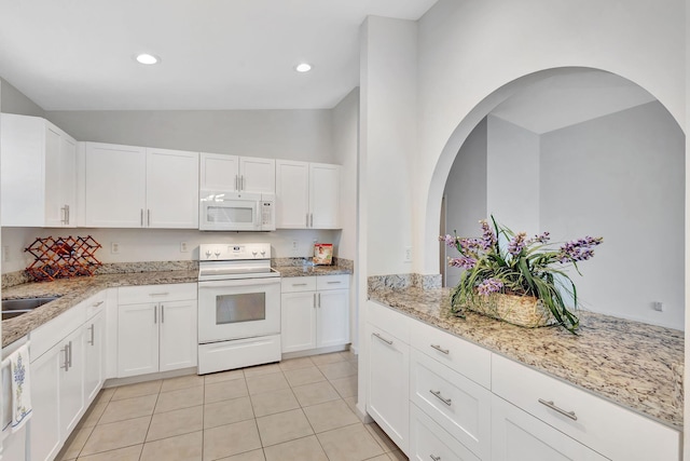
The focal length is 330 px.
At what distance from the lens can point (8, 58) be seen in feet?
7.10

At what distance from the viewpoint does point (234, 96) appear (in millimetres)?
3328

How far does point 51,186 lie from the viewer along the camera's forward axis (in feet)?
8.00

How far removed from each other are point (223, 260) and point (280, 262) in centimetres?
64

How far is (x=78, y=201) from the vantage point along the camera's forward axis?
2828 millimetres

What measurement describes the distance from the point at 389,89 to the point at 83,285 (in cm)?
269

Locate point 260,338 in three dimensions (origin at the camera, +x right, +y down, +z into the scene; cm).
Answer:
(-81, 103, 317)

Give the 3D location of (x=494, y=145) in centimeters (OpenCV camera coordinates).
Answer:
(180, -102, 398)

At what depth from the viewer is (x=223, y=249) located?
3.52 meters

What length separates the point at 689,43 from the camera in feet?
2.59

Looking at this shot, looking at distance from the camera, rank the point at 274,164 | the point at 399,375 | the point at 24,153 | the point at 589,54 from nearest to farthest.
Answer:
the point at 589,54, the point at 399,375, the point at 24,153, the point at 274,164

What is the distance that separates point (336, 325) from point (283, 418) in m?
1.30

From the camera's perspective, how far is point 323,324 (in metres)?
3.48

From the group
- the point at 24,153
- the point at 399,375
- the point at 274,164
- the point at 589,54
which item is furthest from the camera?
the point at 274,164

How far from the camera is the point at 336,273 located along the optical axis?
3.50m

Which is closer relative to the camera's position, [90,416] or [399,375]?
[399,375]

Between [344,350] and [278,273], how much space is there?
116cm

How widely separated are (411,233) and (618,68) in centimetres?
143

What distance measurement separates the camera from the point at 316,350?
11.4 feet

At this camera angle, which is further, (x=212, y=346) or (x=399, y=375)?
(x=212, y=346)

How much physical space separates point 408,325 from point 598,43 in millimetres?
1520

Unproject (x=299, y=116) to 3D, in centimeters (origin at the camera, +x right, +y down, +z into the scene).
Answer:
(-55, -137, 397)
